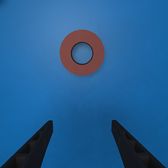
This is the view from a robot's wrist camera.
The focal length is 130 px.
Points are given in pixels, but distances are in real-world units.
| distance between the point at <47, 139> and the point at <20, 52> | 140 millimetres. |
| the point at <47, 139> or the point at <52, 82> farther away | The point at <52, 82>. |
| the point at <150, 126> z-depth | 234 millimetres. |
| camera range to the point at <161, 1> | 185 millimetres. |
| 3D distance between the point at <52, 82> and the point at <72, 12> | 110 millimetres. |
